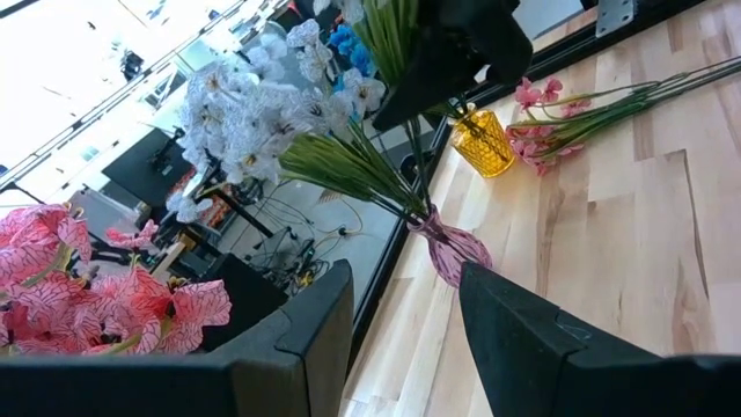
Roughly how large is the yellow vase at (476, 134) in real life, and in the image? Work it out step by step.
Physical size ≈ 10.7 cm
Endpoints: (462, 108), (498, 174)
Apparent size = √((498 - 462)² + (174 - 108)²) = 75 px
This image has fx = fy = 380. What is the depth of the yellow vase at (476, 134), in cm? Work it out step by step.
Depth = focal length · physical size / apparent size = 380 · 10.7 / 75 = 54.2 cm
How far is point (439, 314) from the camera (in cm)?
43.7
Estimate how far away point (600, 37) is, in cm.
56.5
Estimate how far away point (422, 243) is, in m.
0.560
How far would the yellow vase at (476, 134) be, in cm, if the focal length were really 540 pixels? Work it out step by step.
Depth = focal length · physical size / apparent size = 540 · 10.7 / 75 = 77.0 cm
